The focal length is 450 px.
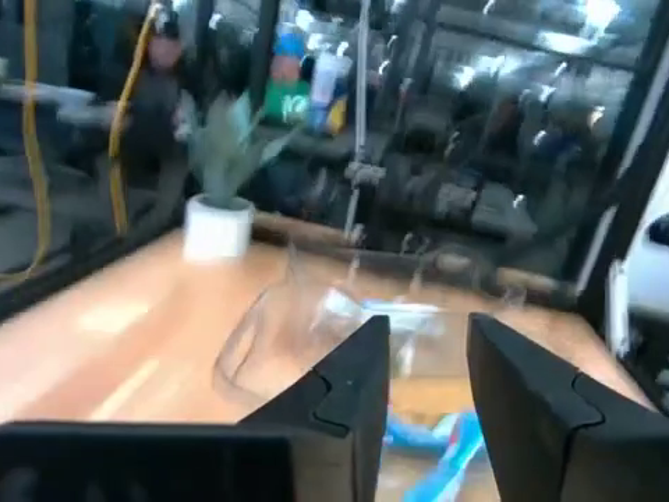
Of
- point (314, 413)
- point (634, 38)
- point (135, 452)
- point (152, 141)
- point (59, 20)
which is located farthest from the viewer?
point (59, 20)

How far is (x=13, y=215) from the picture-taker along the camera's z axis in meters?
3.070

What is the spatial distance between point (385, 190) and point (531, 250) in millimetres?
405

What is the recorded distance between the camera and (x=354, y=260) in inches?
30.74

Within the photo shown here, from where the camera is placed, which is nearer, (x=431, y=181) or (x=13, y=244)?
(x=431, y=181)

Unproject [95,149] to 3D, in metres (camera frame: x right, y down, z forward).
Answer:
(-1.712, -0.728, 3.407)

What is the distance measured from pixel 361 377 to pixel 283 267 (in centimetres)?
65.5

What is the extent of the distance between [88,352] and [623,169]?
0.772m

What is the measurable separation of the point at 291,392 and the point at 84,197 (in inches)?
153.83

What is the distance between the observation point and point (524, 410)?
0.069 meters

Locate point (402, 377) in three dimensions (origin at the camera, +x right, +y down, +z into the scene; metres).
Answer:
(0.073, 0.136, 0.479)

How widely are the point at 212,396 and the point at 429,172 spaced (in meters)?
0.371

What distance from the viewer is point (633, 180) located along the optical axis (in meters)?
0.673

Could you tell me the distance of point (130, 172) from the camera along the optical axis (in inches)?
103.19

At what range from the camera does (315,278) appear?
0.713 meters

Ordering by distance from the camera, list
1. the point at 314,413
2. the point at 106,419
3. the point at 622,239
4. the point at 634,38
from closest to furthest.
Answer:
the point at 314,413 → the point at 106,419 → the point at 622,239 → the point at 634,38

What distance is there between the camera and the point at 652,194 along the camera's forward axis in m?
0.675

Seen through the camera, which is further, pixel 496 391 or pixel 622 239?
pixel 622 239

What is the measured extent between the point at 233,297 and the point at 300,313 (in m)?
0.090

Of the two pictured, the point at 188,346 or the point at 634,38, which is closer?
the point at 188,346

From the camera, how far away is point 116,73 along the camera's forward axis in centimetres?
332.9

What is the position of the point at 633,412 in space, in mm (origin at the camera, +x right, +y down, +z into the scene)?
(41, 22, 57)

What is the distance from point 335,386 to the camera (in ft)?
0.223
